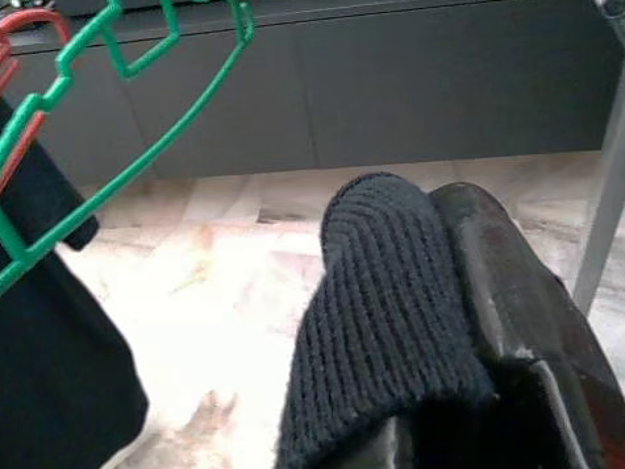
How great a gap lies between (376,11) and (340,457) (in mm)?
906

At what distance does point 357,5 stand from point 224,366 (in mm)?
731

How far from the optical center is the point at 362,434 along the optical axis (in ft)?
0.219

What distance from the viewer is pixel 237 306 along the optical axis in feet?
4.059

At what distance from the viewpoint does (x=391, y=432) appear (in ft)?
0.217

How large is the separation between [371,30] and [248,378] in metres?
0.690

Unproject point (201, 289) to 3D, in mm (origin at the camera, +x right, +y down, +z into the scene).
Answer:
(-267, 135, 1304)

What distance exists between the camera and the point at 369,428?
0.218ft

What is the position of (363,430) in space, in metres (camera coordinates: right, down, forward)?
(0.006, 0.025, 0.066)

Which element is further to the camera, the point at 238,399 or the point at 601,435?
the point at 238,399

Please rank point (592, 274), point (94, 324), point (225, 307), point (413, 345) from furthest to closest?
point (225, 307)
point (94, 324)
point (592, 274)
point (413, 345)

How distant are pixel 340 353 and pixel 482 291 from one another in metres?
0.019

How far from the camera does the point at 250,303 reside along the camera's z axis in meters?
1.239

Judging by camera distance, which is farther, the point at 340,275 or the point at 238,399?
the point at 238,399

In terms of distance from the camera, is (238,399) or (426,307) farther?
(238,399)

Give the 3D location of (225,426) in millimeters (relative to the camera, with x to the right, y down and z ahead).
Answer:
(-158, 352, 981)

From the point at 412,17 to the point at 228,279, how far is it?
2.468ft

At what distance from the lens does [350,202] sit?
0.250ft

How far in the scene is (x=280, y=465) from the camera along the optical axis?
0.229 feet

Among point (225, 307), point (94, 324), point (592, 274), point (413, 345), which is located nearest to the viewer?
point (413, 345)

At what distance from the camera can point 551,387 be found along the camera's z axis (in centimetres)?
6.8

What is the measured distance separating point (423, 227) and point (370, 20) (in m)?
0.887

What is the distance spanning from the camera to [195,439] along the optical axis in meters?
0.971
